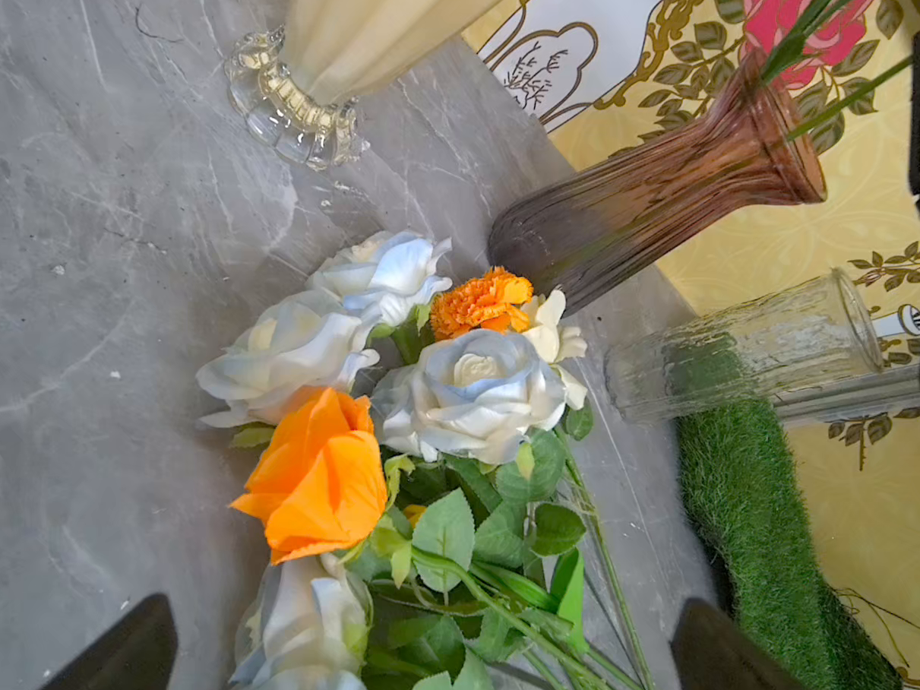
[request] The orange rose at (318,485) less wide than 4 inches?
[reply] Yep
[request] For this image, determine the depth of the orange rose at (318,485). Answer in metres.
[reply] That's 0.192 metres.
